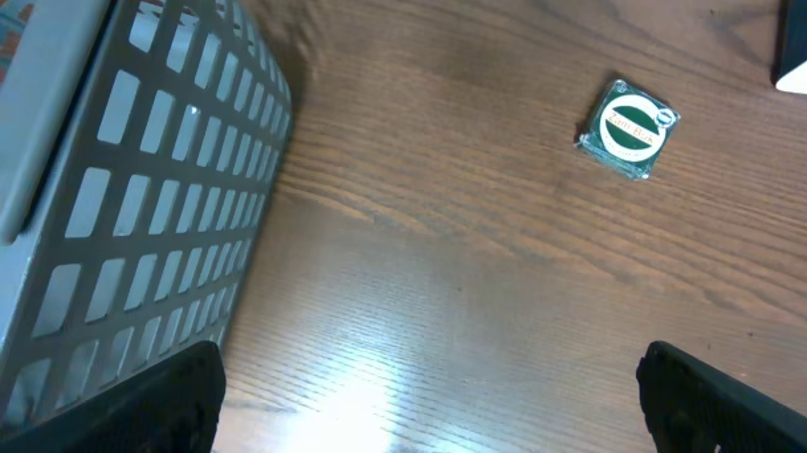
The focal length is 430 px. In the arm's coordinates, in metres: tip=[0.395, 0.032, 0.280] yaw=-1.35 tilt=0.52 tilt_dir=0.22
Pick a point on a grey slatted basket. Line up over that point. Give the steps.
Grey slatted basket: pixel (125, 260)
Spot straight below the gripper: (426, 275)
Gap right in the image: about -0.131 m
Gap up in the image: about 0.019 m
Image right, in the arm's axes = (cos(yaw), sin(yaw)) = (cos(-1.35), sin(-1.35)) = (0.219, -0.976)
Image up, in the arm's axes = (-sin(yaw), cos(yaw)) = (0.976, 0.219)
Move = gap right * image right + gap up * image up = -0.131 * (0.219, -0.976) + 0.019 * (0.976, 0.219) = (-0.010, 0.132) m
Goal = tip + move = (0.395, 0.032) + (-0.010, 0.132) = (0.385, 0.164) m
Length of the move = sqrt((-0.010)^2 + 0.132^2) = 0.132 m
Already lined up (within 0.02 m)? 0.132 >= 0.02, so no
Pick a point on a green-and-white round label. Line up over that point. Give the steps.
Green-and-white round label: pixel (634, 121)
Spot straight below the gripper: (426, 275)
Gap right in the image: about 0.173 m
Gap up in the image: about 0.130 m
Image right, in the arm's axes = (cos(yaw), sin(yaw)) = (cos(-1.35), sin(-1.35)) = (0.219, -0.976)
Image up, in the arm's axes = (-sin(yaw), cos(yaw)) = (0.976, 0.219)
Move = gap right * image right + gap up * image up = 0.173 * (0.219, -0.976) + 0.130 * (0.976, 0.219) = (0.165, -0.140) m
Goal = tip + move = (0.395, 0.032) + (0.165, -0.140) = (0.560, -0.108) m
Length of the move = sqrt(0.165^2 + (-0.140)^2) = 0.216 m
Already lined up (within 0.02 m)? 0.216 >= 0.02, so no
